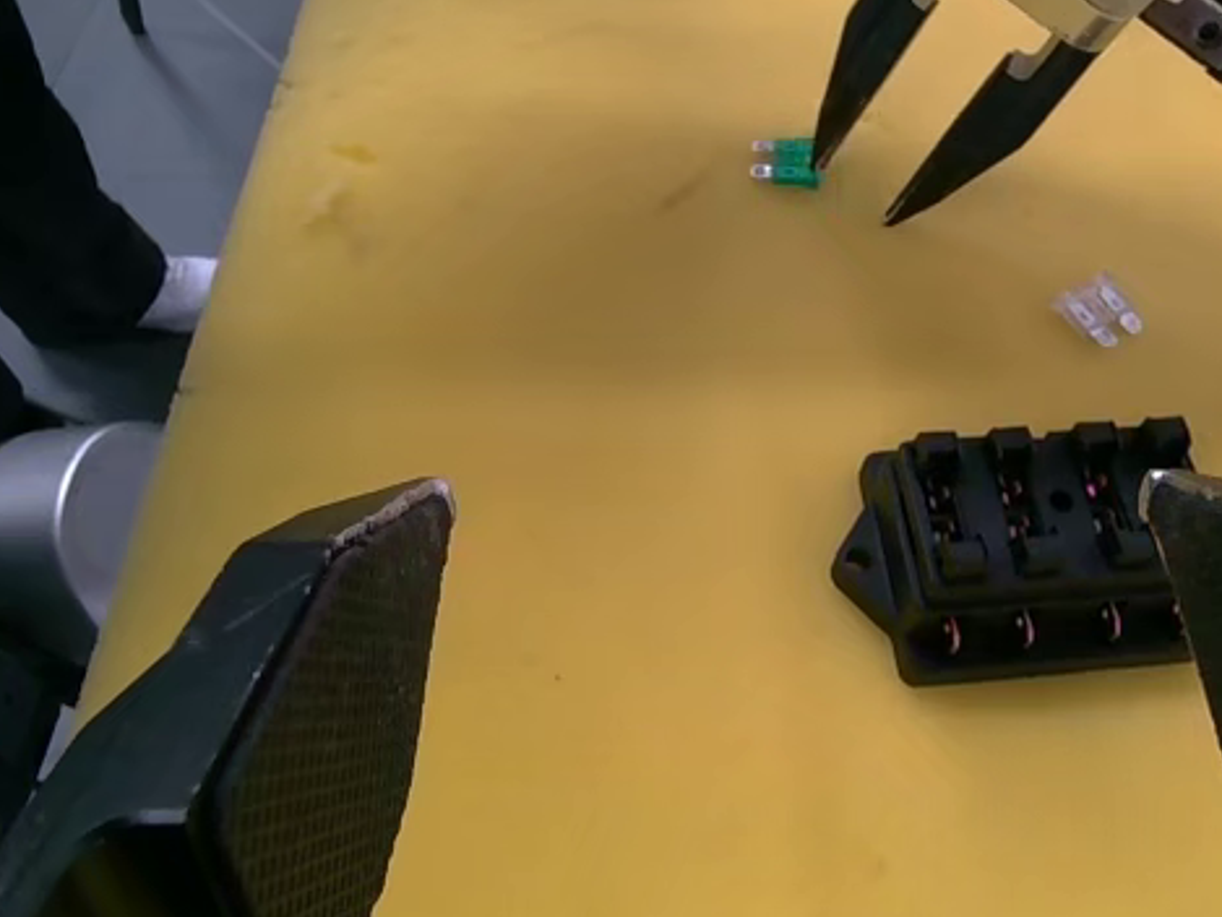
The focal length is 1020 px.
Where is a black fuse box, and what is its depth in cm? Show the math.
Position in the image: (999, 550)
Edges: (1005, 428), (1021, 672)
Span in pixels = √((1021 − 1005)² + (672 − 428)²) = 245 px
Real span ≈ 4.9 cm
Distance from the camera = focal length × real span / span in pixels = 1020 × 4.9 / 245 = 20.4 cm
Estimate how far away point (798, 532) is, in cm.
22.6
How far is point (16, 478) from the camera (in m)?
0.352
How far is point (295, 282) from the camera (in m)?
0.258
